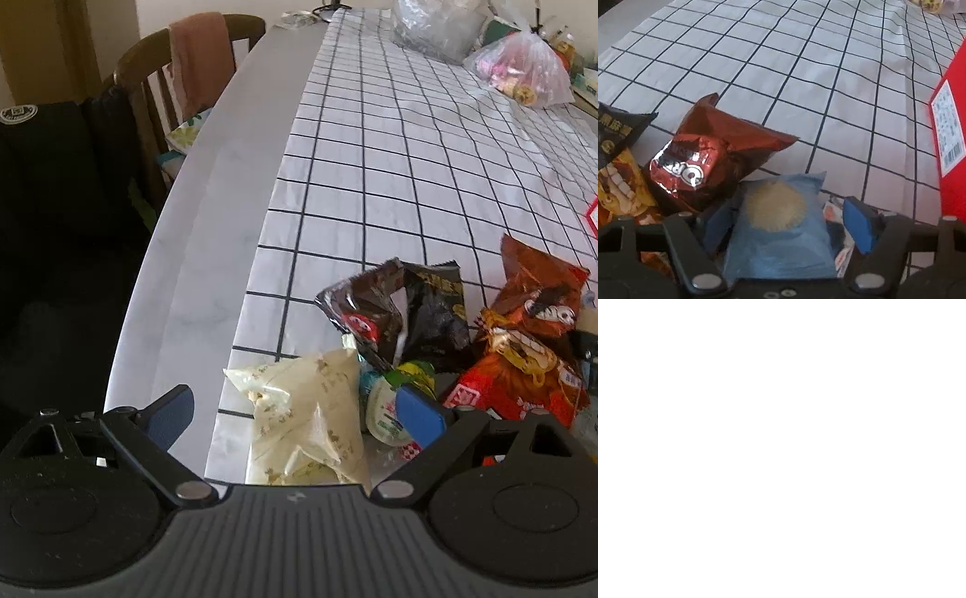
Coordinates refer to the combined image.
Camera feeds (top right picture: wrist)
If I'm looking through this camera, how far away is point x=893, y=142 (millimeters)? ~243 millimeters
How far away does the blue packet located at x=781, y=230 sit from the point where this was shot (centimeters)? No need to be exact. ~14 centimeters
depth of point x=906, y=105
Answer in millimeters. ~279 millimeters
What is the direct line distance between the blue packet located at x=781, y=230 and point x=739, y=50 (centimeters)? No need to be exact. ~22 centimeters
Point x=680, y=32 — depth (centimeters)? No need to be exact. ~30 centimeters
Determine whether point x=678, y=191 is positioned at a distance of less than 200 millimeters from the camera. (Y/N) Y
